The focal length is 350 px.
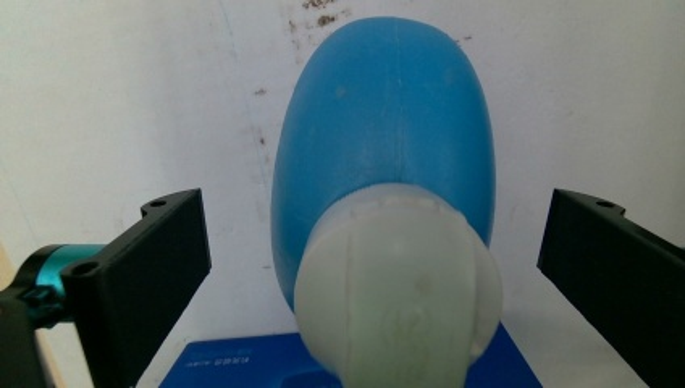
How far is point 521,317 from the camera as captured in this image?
10.59 inches

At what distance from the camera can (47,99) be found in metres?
0.232

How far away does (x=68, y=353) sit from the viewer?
0.934 feet

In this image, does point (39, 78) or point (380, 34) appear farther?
point (39, 78)

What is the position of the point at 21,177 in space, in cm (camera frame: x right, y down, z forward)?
(-22.7, -1.1, 24.7)

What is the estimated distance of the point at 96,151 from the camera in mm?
241

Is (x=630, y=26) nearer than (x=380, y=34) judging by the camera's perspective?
No

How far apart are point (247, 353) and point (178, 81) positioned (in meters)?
0.198

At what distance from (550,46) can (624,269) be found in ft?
0.643

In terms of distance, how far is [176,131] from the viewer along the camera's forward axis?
0.236 metres

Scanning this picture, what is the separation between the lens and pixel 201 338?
0.279 m

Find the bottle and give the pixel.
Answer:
(388,180)

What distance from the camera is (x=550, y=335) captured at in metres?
0.273

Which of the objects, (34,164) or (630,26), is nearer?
(630,26)

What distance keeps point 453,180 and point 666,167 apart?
0.860ft

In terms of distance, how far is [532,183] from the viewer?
0.790ft

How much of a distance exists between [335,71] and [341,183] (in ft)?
0.083

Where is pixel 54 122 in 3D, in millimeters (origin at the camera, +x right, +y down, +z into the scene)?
(-195, -48, 236)
